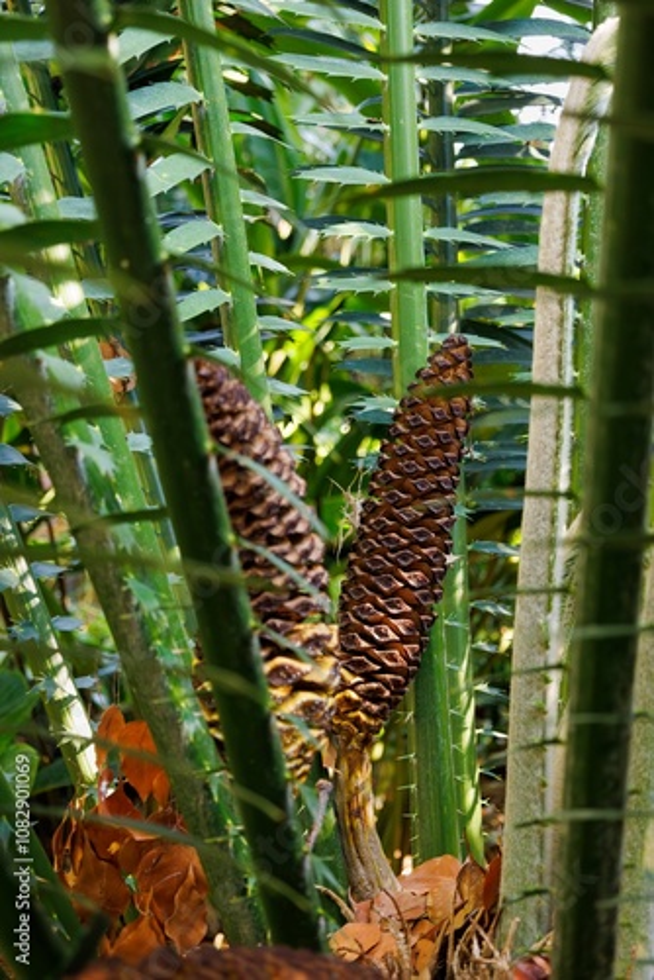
Measure the straight-line distance from the sunlit leaf at <331, 67> to the dry brown leaf at <94, 881>.

1.05 m.

Check the length of the sunlit leaf at <331, 67>.

0.14 m.

More than 0.01 m wide: is that true of the sunlit leaf at <331, 67>?

Yep.

How much distance separates the camera from the sunlit leaf at <331, 67>?

2.41 m.

How wide is the dry brown leaf at <94, 881>, so I know how far to open the claw?

0.05 m.

